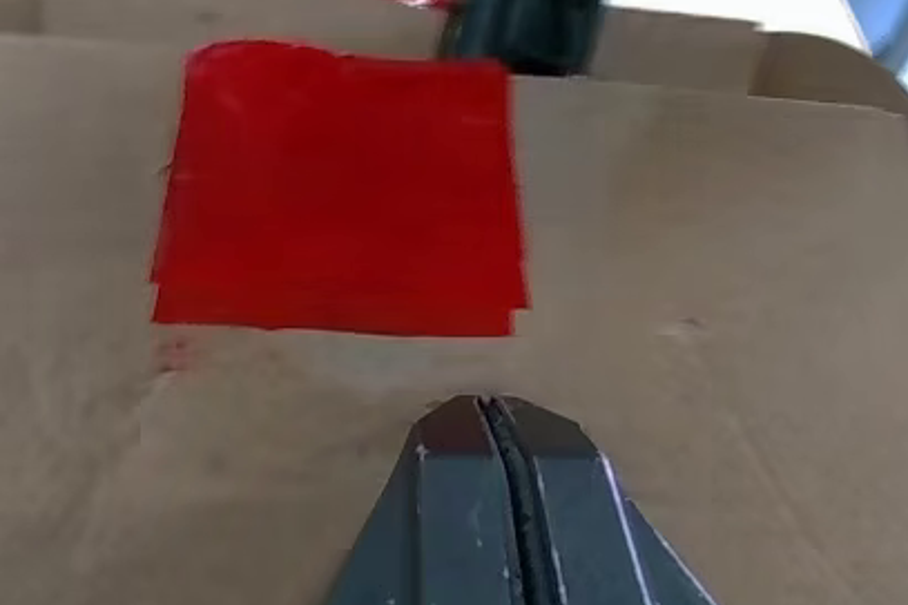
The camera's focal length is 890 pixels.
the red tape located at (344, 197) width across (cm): 4.4
